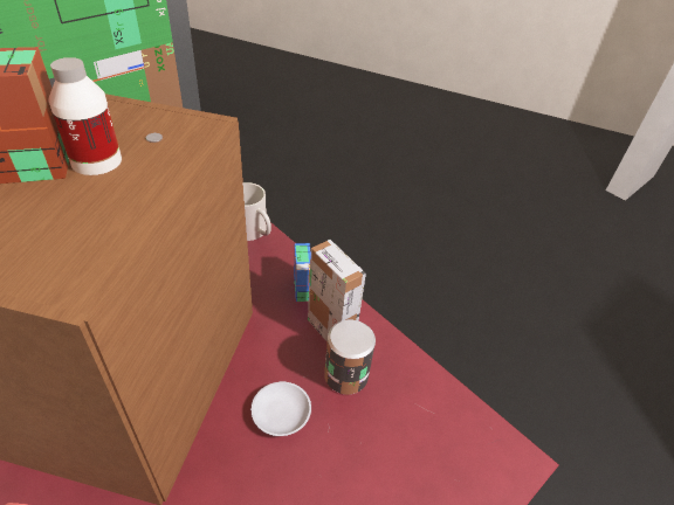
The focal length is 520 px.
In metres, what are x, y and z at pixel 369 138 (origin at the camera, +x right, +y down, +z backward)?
(0.167, -0.590, -2.679)

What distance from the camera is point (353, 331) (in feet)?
2.630

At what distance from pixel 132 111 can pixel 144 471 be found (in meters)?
0.458

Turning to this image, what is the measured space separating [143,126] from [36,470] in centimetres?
50.6

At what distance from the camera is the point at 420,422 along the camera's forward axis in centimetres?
81.8

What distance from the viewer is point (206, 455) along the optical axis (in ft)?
2.481

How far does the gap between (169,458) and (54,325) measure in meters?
0.328

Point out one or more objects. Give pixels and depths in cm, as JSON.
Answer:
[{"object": "box", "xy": [334, 288], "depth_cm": 81.2}, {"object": "bottle", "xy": [83, 119], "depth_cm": 53.2}, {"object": "bowl", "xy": [281, 408], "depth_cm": 81.4}]

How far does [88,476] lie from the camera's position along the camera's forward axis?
68.9 centimetres

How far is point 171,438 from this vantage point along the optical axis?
67.8 cm

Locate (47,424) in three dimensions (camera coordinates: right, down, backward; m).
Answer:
(-0.336, 0.201, -0.596)

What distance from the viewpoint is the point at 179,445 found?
0.715 metres

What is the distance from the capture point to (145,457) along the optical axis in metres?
0.611

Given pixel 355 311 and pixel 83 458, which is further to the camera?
pixel 355 311

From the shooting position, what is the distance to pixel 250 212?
1.044 metres

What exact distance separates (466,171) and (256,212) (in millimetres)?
1699

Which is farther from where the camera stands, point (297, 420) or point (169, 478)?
point (297, 420)

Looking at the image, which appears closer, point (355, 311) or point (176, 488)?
point (176, 488)
